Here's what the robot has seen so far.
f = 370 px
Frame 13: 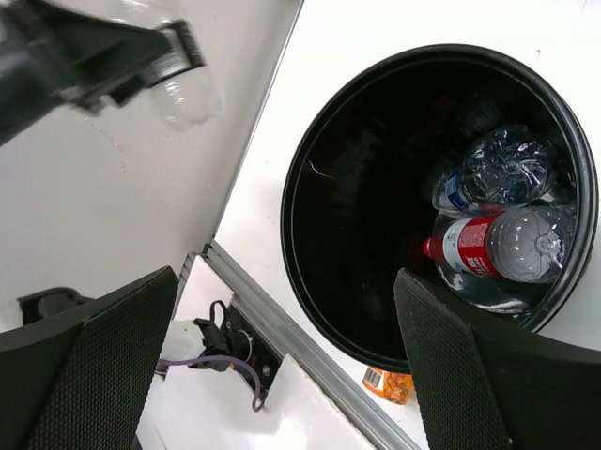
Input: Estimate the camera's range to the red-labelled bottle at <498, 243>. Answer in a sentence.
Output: From the lens, the red-labelled bottle at <498, 243> is about 308 mm away.
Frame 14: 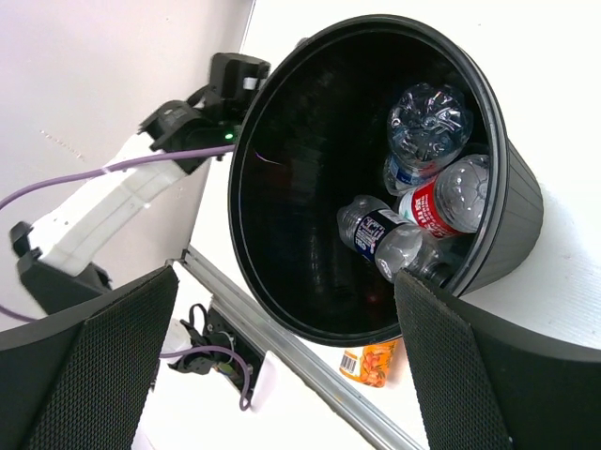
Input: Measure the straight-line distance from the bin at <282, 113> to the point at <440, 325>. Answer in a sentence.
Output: Measured in 3D, the distance from the bin at <282, 113> to the point at <440, 325> is 285 mm.
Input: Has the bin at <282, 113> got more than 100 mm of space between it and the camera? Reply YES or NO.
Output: YES
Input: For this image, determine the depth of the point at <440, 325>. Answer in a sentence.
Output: The photo places the point at <440, 325> at a depth of 100 mm.
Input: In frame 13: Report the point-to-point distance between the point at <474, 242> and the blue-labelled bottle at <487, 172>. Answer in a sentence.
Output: The segment joining the point at <474, 242> and the blue-labelled bottle at <487, 172> has a length of 71 mm.
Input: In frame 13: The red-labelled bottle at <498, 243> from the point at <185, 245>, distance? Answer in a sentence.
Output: Going straight from the red-labelled bottle at <498, 243> to the point at <185, 245> covers 806 mm.
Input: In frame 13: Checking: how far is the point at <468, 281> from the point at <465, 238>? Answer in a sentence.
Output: In the real scene, the point at <468, 281> and the point at <465, 238> are separated by 58 mm, point to point.
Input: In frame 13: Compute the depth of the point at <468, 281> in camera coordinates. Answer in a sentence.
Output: The camera sees the point at <468, 281> at a depth of 380 mm.
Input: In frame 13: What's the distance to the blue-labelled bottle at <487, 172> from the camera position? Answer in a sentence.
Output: The blue-labelled bottle at <487, 172> appears at a camera distance of 293 mm.
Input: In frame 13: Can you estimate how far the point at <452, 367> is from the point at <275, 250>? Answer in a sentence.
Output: As the crow flies, the point at <275, 250> to the point at <452, 367> is 665 mm.
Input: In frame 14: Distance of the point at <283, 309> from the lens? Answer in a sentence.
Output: The camera is separated from the point at <283, 309> by 301 mm.
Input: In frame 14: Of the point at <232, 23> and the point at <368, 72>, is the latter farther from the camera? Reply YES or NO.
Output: NO
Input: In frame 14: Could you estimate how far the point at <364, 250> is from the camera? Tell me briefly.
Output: The point at <364, 250> is at a depth of 377 mm.
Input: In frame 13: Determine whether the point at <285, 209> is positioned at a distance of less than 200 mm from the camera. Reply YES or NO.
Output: NO
